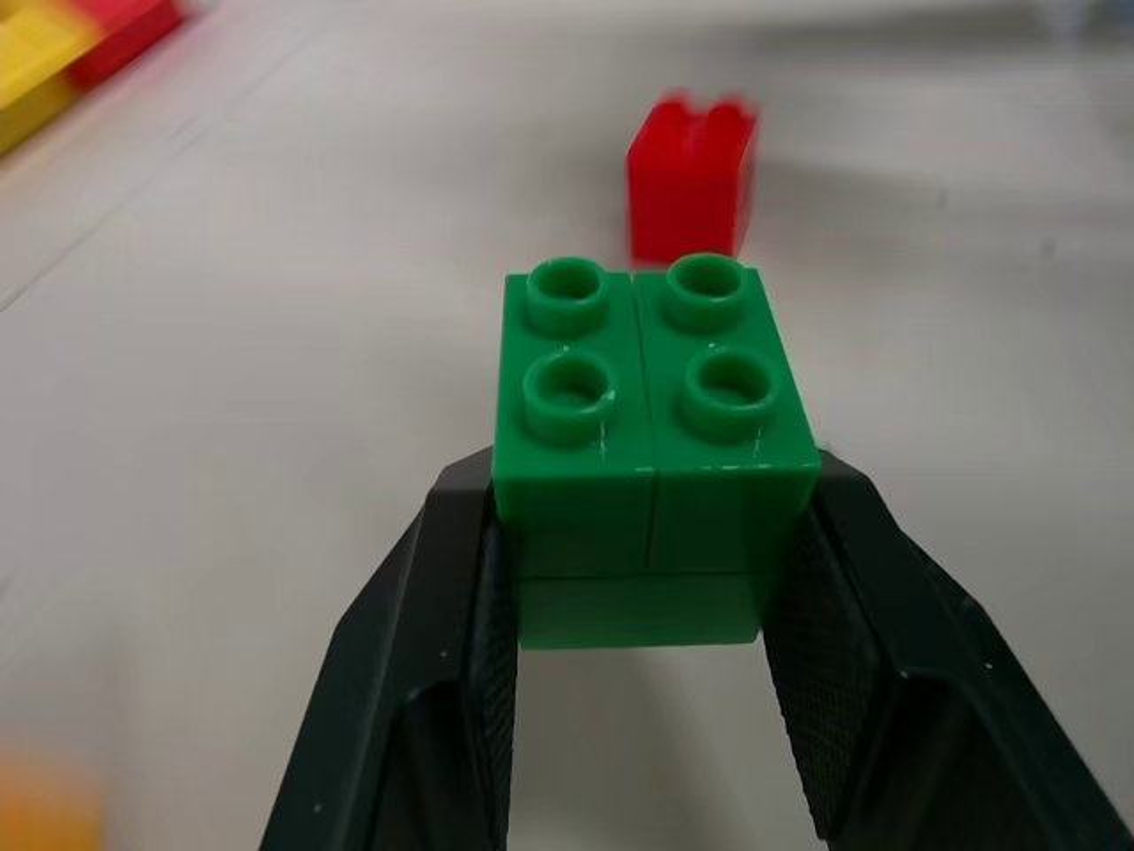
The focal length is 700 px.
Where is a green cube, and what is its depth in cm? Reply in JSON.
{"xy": [573, 456], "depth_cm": 7.1}
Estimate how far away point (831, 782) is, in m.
0.067
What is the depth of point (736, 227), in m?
0.195
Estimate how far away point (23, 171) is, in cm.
30.1
